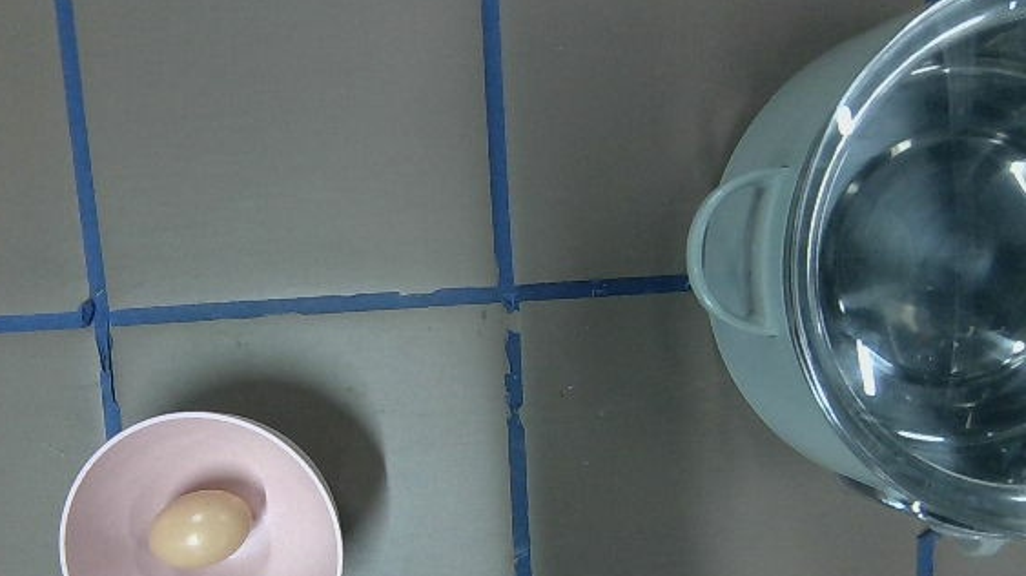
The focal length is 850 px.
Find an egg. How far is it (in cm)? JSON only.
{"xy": [201, 527], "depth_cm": 47.0}
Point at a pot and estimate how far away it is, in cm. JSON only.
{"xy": [760, 350], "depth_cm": 39.8}
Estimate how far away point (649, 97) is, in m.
0.47
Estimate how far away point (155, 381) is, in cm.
50.2
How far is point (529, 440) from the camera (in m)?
0.50
